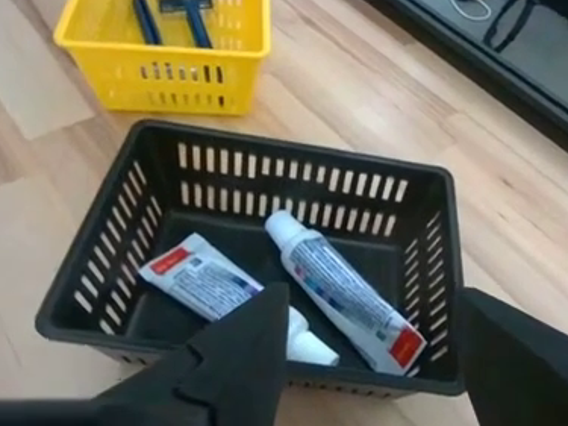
distance from fingertips to the black bin at pixel x=196, y=179 in cm? A rough figure will do. Just the number.
=> 17
Question for the scene: gripper goes 19 cm ahead in its facing direction — is the white cap at pixel x=311, y=346 still beyond it?
=> no
So is the yellow bin at pixel x=176, y=78 left of the fingers, or right of them?
=> left
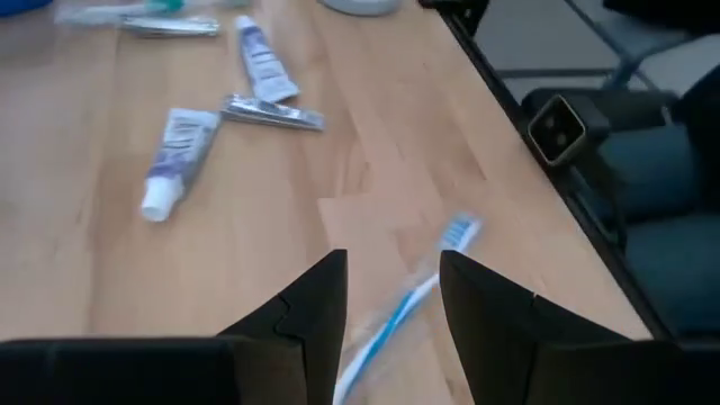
distance from fingertips to the slim toothbrush at pixel x=464, y=228 in cm? A rough figure will do. Just the number.
=> 16
Question for the scene: gripper goes 10 cm ahead in its facing direction — is the toothpaste tube at pixel x=273, y=86 still beyond it?
=> yes
So is the toothpaste tube at pixel x=273, y=86 left of the fingers, or right of them?
=> left
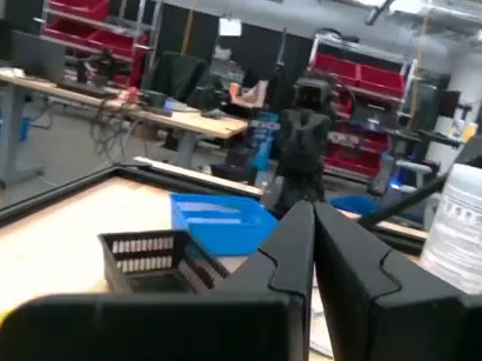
distance from fingertips to the black basket at pixel x=156, y=260 in cm? A rough figure will do. Just the number.
=> 41
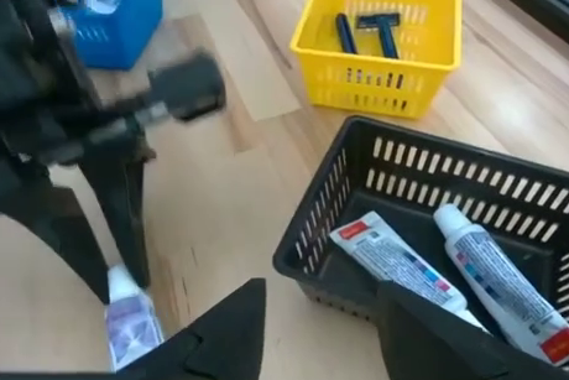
distance from fingertips to the white cap at pixel x=125, y=289 in cm? A rough figure will do. Just the number.
=> 14
